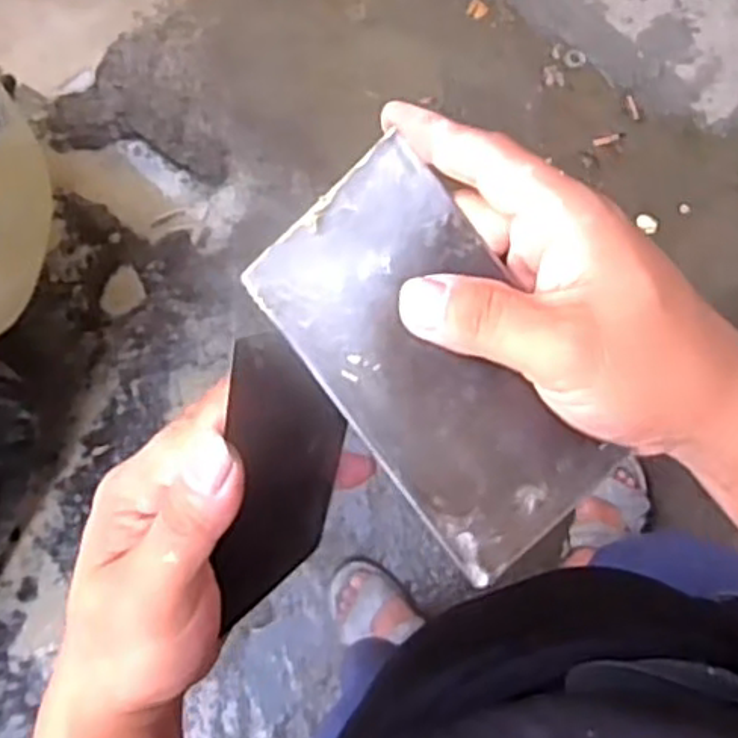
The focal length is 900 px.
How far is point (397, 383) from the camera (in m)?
0.30
